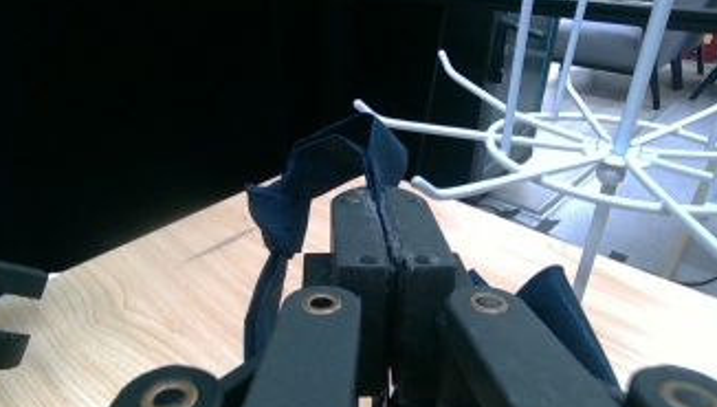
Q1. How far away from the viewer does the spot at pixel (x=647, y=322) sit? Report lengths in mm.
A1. About 398 millimeters

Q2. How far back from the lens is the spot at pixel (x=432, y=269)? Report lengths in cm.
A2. About 7.8 centimeters

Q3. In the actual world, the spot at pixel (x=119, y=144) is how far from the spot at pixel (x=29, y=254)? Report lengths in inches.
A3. About 11.6 inches

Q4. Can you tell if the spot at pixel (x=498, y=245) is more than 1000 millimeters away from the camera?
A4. No

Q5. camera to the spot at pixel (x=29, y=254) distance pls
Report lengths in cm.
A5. About 95.8 centimeters

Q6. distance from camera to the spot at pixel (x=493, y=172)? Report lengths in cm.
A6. About 182.5 centimeters

